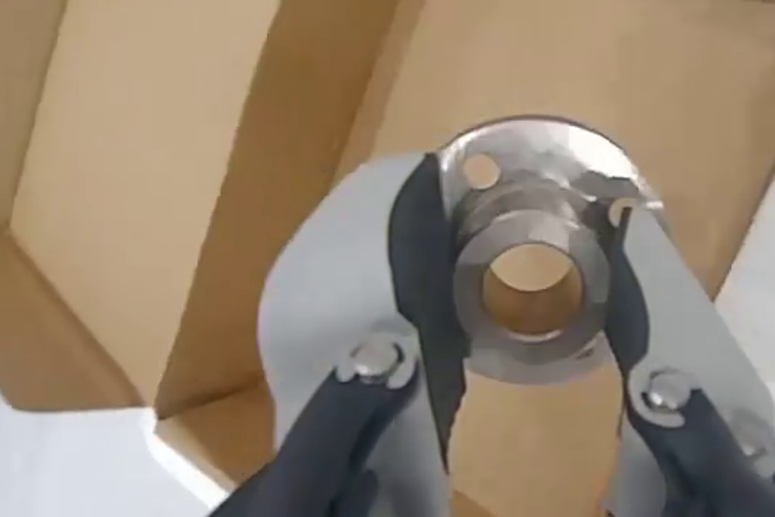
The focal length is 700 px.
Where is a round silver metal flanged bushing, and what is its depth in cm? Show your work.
Pixel: (534, 195)
Edge pixels: (542, 118), (571, 378)
Size in pixels = sqrt((571 - 542)**2 + (378 - 118)**2) = 262 px
Physical size ~ 5.2 cm
Depth = focal length * physical size / size in pixels = 700 * 5.2 / 262 = 13.9 cm
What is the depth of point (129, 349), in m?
0.33
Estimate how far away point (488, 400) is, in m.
0.33
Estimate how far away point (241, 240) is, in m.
0.33
